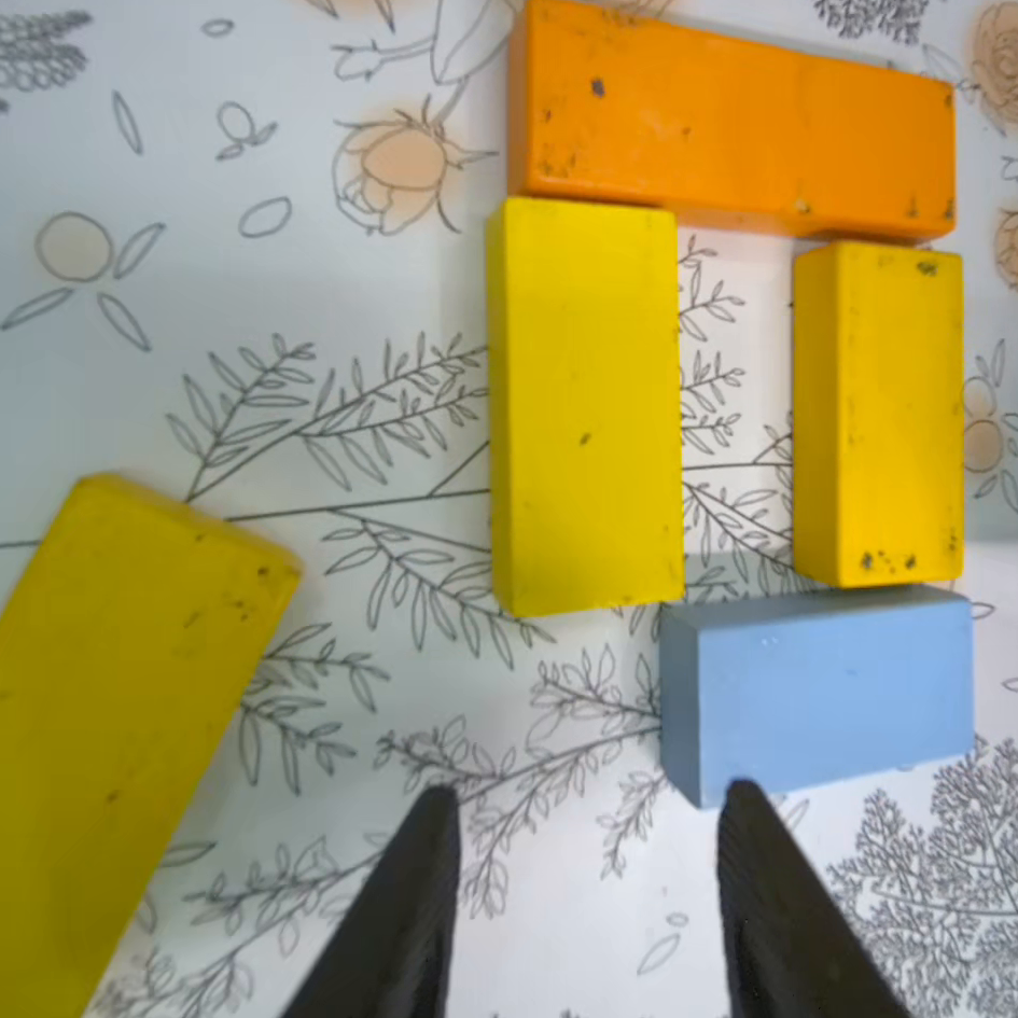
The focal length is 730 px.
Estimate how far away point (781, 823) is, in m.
0.085
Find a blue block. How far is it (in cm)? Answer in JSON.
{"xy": [816, 691], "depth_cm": 12.9}
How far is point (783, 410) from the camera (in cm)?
14.5
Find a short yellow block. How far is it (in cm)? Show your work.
Position in the image: (585, 353)
Endpoints: (490, 407), (679, 403)
Size in pixels = √((679 - 490)² + (407 - 403)²) = 189 px
Physical size ≈ 3.1 cm
Depth = focal length × physical size / size in pixels = 730 × 3.1 / 189 = 12.0 cm
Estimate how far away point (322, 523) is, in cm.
11.4
